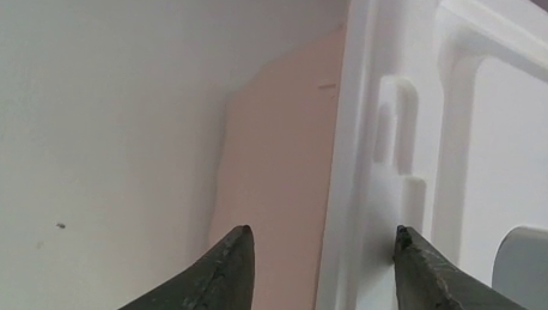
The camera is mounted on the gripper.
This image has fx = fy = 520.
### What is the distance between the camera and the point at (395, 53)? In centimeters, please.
14.3 cm.

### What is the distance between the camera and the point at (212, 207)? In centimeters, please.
27.7 cm.

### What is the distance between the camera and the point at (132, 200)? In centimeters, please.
25.6 cm.

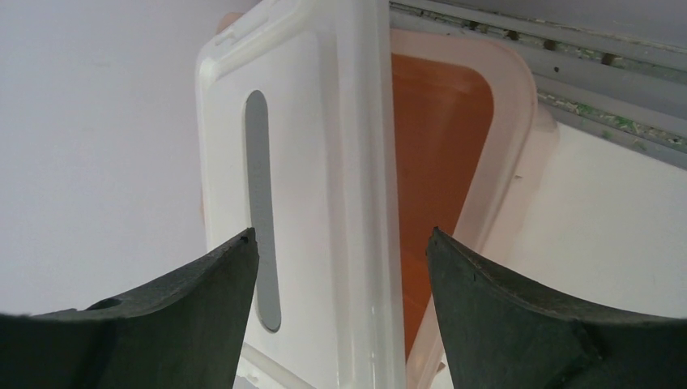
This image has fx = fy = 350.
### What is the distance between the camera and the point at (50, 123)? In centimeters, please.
37.9 cm.

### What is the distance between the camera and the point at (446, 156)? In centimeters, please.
31.2 cm.

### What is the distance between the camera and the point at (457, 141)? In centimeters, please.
30.4 cm.

